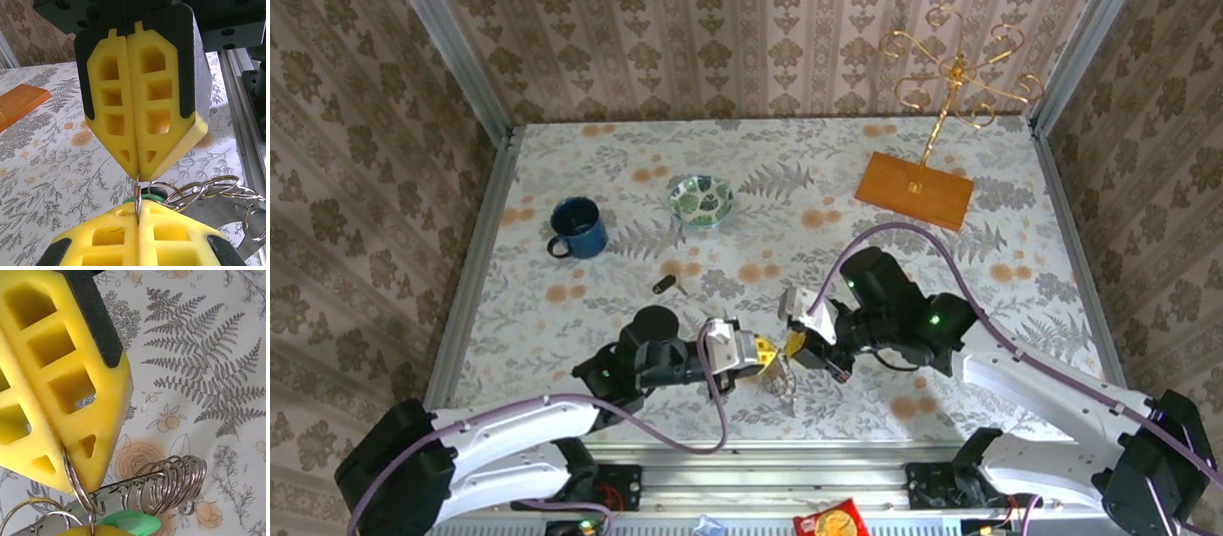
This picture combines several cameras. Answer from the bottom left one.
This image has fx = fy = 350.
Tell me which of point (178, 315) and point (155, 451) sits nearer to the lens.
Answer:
point (155, 451)
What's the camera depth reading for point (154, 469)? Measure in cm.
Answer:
26.2
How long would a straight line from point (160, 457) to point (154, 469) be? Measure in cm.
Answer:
1.0
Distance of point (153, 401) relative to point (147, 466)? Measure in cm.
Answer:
5.4
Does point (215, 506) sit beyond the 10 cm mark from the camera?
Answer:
Yes.
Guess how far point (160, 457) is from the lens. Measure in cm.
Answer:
26.7
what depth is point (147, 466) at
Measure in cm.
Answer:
26.4
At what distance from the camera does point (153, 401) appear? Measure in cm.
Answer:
28.7
